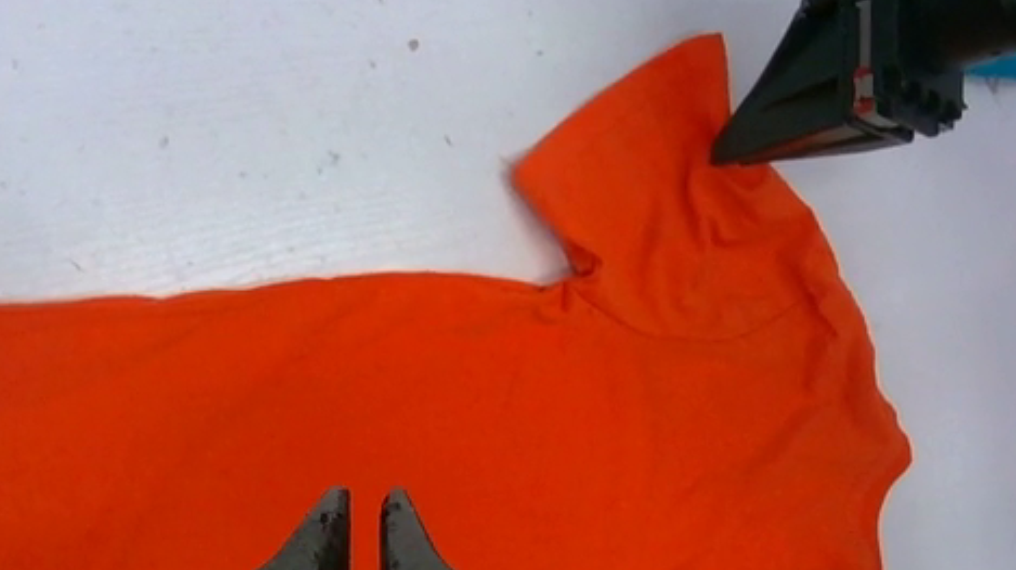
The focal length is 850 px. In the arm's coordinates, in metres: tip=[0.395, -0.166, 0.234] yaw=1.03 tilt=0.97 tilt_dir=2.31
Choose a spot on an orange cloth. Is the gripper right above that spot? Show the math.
Orange cloth: at (653, 449)
Spot straight below the gripper: (169, 492)
Gap right in the picture ≈ 0.249 m
Gap up in the picture ≈ 0.021 m
Picture right, in the arm's axes = (cos(yaw), sin(yaw)) = (cos(1.03), sin(1.03)) = (0.515, 0.857)
Picture up, in the arm's axes = (-sin(yaw), cos(yaw)) = (-0.857, 0.515)
Move = gap right · picture right + gap up · picture up = 0.249 · (0.515, 0.857) + 0.021 · (-0.857, 0.515) = (0.110, 0.224) m
New position = tip + move = (0.395, -0.166) + (0.110, 0.224) = (0.505, 0.058) m
Distance to move = √(0.110² + 0.224²) = 0.250 m
Lined up (within 0.02 m)? 0.250 ≥ 0.02, so no
